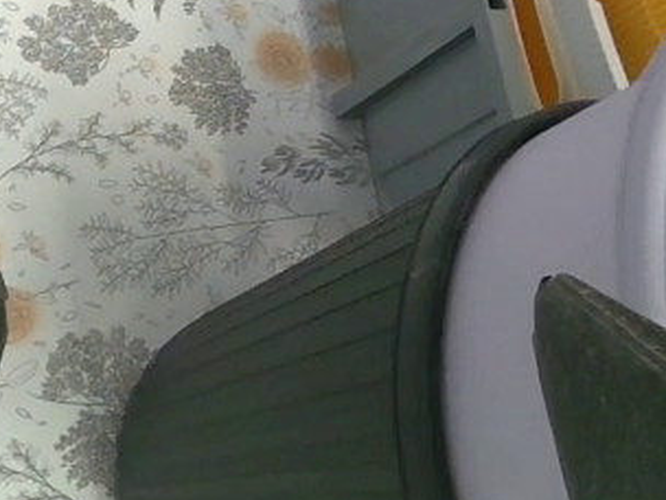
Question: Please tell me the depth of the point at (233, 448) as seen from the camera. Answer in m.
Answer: 0.378 metres

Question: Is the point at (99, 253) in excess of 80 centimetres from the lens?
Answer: No

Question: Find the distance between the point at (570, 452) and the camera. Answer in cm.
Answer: 13.6 centimetres

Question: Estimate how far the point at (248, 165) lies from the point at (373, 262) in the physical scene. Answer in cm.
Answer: 29.8 centimetres

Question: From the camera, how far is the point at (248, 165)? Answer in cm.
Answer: 59.5 centimetres

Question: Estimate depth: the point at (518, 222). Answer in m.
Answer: 0.255 metres

